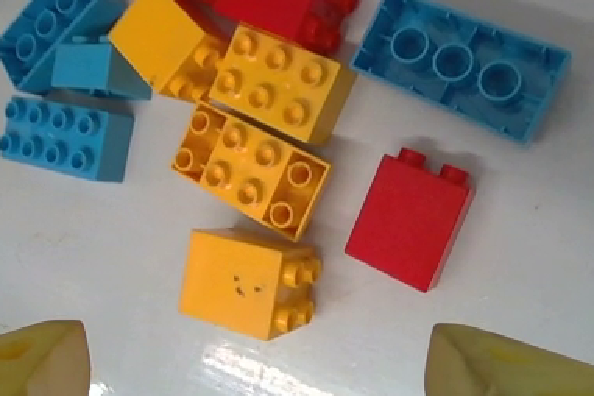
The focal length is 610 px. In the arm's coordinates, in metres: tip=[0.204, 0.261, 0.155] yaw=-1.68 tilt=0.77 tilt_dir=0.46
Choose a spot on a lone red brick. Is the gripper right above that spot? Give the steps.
Lone red brick: pixel (410, 219)
Going straight down, the gripper lands at: (429, 289)
Offset right in the image ≈ -0.005 m
Offset up in the image ≈ 0.023 m
Image right, in the arm's axes = (cos(yaw), sin(yaw)) = (cos(-1.68), sin(-1.68)) = (-0.109, -0.994)
Image up, in the arm's axes = (-sin(yaw), cos(yaw)) = (0.994, -0.109)
Move = offset right * image right + offset up * image up = -0.005 * (-0.109, -0.994) + 0.023 * (0.994, -0.109) = (0.023, 0.002) m
Target = tip + move = (0.204, 0.261) + (0.023, 0.002) = (0.227, 0.263) m
Distance to move = sqrt(0.023^2 + 0.002^2) = 0.023 m
Lined up (within 0.02 m)? 0.023 >= 0.02, so no
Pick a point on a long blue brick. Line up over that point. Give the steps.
Long blue brick: pixel (465, 63)
Going straight down, the gripper lands at: (429, 289)
Offset right in the image ≈ 0.015 m
Offset up in the image ≈ 0.074 m
Image right, in the arm's axes = (cos(yaw), sin(yaw)) = (cos(-1.68), sin(-1.68)) = (-0.109, -0.994)
Image up, in the arm's axes = (-sin(yaw), cos(yaw)) = (0.994, -0.109)
Move = offset right * image right + offset up * image up = 0.015 * (-0.109, -0.994) + 0.074 * (0.994, -0.109) = (0.072, -0.023) m
Target = tip + move = (0.204, 0.261) + (0.072, -0.023) = (0.276, 0.238) m
Distance to move = sqrt(0.072^2 + (-0.023)^2) = 0.076 m
Lined up before moving (within 0.02 m)? 0.076 >= 0.02, so no
